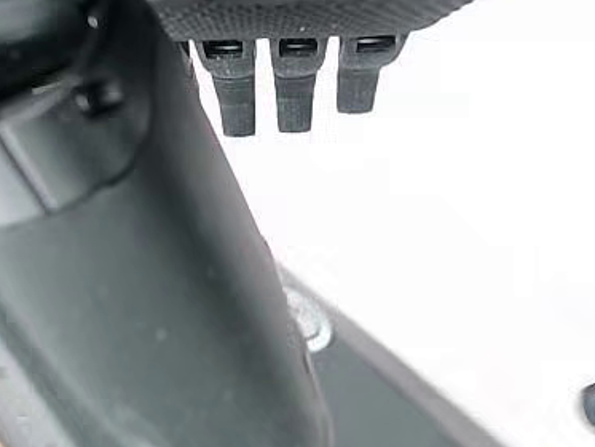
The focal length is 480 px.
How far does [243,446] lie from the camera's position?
84 mm

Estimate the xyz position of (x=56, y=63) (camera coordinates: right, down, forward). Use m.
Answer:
(-0.028, -0.019, 0.051)

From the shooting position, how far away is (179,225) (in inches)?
2.41

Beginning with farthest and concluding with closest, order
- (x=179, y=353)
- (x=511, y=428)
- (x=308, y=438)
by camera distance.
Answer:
(x=511, y=428) > (x=308, y=438) > (x=179, y=353)

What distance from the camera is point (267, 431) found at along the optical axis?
0.282 ft

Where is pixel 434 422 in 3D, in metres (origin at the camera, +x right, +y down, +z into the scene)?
(0.170, 0.251, 0.670)

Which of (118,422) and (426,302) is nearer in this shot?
(118,422)

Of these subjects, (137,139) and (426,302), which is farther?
(426,302)

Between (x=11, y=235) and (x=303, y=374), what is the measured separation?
58 millimetres

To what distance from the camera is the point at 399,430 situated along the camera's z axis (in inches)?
24.59

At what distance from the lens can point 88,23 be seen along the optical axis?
0.05 m

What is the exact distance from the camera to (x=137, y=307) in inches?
2.40

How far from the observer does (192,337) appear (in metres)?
0.07

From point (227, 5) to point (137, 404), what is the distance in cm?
6.0

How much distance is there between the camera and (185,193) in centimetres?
6.1

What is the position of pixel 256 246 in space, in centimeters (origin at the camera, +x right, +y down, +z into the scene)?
(-0.7, 0.4, 7.6)

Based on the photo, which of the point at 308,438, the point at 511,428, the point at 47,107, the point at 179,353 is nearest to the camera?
the point at 47,107

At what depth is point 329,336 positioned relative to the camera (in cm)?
71.8

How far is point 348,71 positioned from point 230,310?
0.09 metres

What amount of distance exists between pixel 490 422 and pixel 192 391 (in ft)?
2.17

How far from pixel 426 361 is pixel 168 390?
25.55 inches

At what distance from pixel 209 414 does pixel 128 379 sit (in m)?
0.02

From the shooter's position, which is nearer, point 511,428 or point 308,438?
point 308,438
